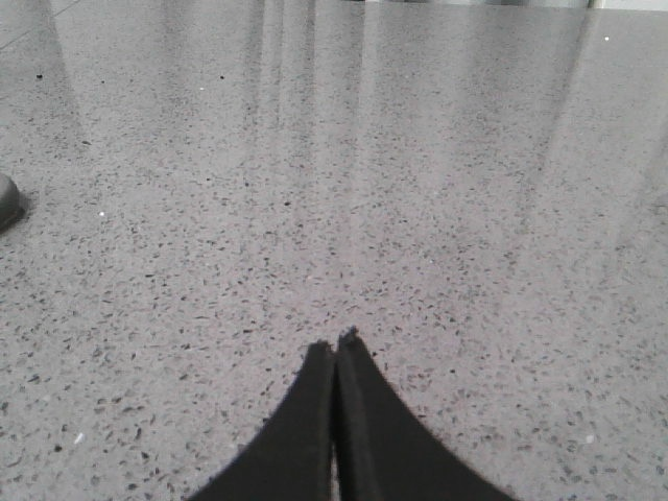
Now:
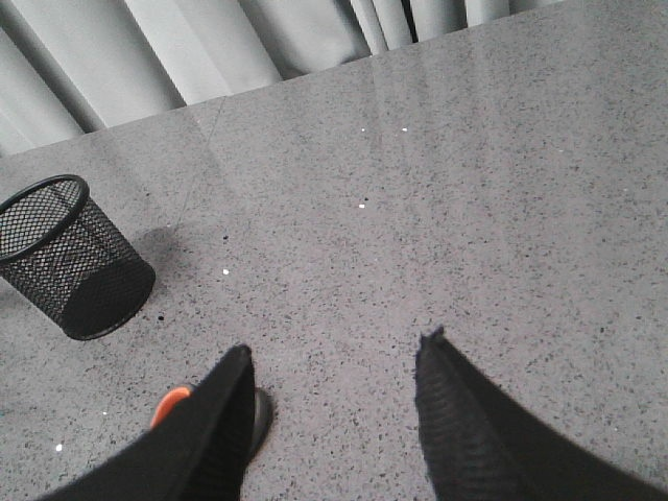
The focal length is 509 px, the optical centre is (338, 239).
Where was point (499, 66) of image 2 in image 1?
[385, 26]
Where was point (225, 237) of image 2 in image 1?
[40, 76]
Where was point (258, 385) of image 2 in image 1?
[17, 189]
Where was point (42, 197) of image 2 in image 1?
out of view
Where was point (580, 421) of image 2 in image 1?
[395, 251]
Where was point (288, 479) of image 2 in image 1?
[15, 269]
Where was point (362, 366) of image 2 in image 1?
[163, 189]
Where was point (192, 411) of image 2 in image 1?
on the gripper
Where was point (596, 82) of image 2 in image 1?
[467, 50]
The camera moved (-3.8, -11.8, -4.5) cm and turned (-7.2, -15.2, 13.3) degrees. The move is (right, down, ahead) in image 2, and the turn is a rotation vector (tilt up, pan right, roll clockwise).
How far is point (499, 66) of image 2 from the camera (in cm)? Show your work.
Match in image 1: (385, 26)
Lens distortion: small
Corrected for the turn = (385, 26) rotated by (7.2, 15.2, -13.3) degrees = (469, -89)
Disparity in y = -89 - 66 = -155 px
Pixels from centre = -89 - 239 = -328 px
Depth = (focal length * move down - pixels from centre * move ahead) / disparity = (509 * (-11.8) - (-328) * (-4.5)) / (-155) = (-6006.2 - 1476) / (-155) = -7482.2 / (-155) = 48.3 cm
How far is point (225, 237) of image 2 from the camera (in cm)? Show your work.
Match in image 1: (40, 76)
Lens distortion: small
Corrected for the turn = (40, 76) rotated by (7.2, 15.2, -13.3) degrees = (159, 80)
Disparity in y = 80 - 237 = -157 px
Pixels from centre = 80 - 239 = -159 px
Depth = (focal length * move down - pixels from centre * move ahead) / disparity = (509 * (-11.8) - (-159) * (-4.5)) / (-157) = (-6006.2 - 715.5) / (-157) = -6721.7 / (-157) = 42.8 cm
